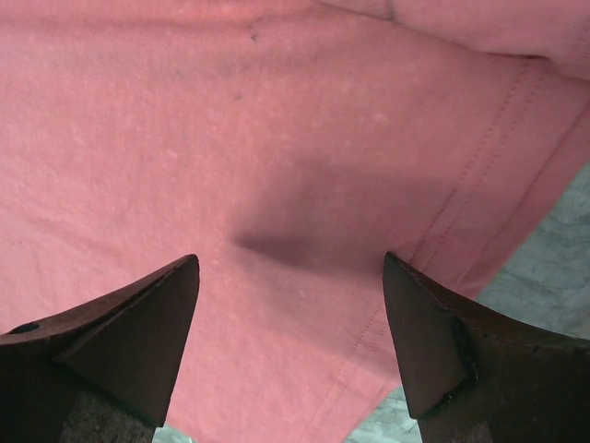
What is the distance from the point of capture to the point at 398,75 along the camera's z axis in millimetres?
119

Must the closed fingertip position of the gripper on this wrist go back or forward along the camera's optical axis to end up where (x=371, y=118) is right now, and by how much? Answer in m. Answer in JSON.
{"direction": "back", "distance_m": 0.021}

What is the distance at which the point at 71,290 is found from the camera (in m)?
0.222

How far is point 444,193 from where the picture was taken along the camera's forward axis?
0.130 metres

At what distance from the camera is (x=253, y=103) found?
140 millimetres

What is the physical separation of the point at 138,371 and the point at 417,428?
0.080 m

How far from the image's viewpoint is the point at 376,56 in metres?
0.119

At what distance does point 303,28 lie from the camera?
12.1cm

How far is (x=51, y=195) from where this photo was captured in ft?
0.633

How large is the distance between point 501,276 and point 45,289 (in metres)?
0.260

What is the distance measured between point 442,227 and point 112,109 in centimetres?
15.0

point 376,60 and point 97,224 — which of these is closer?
point 376,60

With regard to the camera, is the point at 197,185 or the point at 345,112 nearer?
the point at 345,112

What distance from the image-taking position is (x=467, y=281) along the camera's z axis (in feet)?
0.464

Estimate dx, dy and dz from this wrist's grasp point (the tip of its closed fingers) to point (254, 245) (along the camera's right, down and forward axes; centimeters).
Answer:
(-1.6, -0.7, 1.7)

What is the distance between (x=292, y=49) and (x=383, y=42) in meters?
0.031

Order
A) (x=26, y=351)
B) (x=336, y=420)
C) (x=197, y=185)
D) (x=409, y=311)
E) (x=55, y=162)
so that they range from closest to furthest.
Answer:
(x=26, y=351)
(x=409, y=311)
(x=197, y=185)
(x=55, y=162)
(x=336, y=420)

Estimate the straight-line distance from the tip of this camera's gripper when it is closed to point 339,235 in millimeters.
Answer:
24

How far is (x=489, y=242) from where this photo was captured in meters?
0.133

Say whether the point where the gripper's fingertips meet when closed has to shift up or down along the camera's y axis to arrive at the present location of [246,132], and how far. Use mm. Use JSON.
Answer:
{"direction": "up", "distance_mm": 53}

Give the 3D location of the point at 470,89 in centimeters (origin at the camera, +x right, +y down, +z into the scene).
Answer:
(5.4, -4.1, 11.5)

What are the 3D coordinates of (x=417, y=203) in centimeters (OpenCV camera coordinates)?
(4.3, -0.6, 13.5)

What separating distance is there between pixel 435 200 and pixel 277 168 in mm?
62

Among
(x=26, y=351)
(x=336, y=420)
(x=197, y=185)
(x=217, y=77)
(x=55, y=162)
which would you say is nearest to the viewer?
(x=26, y=351)

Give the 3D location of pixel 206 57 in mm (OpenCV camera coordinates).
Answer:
(-37, -62, 138)

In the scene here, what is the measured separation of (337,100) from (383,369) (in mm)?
127

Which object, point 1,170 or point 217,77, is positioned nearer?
point 217,77
